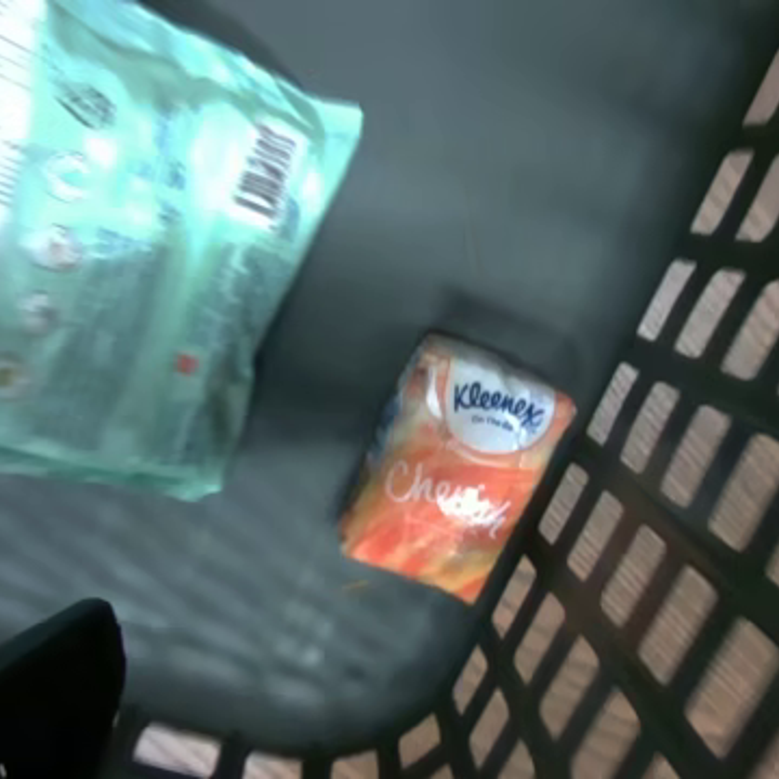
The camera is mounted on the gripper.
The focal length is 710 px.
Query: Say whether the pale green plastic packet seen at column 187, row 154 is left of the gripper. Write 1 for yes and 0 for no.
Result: 1
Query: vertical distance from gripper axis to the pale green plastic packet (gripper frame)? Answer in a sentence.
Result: The up/down move of the end effector in its own frame that lines it up with the pale green plastic packet is 1.9 in up.
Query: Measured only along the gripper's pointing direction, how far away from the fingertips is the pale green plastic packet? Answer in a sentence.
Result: Ignoring sideways offset, the pale green plastic packet is ahead of the fingertips along the gripper's axis by 4.7 in.
